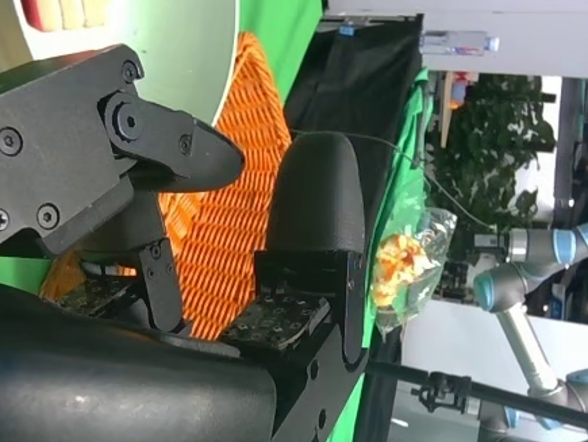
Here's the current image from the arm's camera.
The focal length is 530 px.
Q: What depth would a depth sensor at the camera report for pixel column 519, row 352?
A: 135 centimeters from the camera.
Q: Judging from the image, how far is pixel column 134, row 3 from pixel column 481, row 275?
A: About 112 centimeters.
Q: please estimate depth for pixel column 303, row 85
A: I'd say 118 centimeters.
Q: Measure how much further back pixel column 502, row 91 is relative to pixel column 481, row 275.
A: That's about 297 centimeters.
Q: Identify the one closer to the camera: pixel column 134, row 3 or pixel column 538, row 84.
A: Pixel column 134, row 3 is nearer the lens.
Q: Along the viewing direction, how far away is pixel column 487, row 111?
A: That's 426 centimeters.
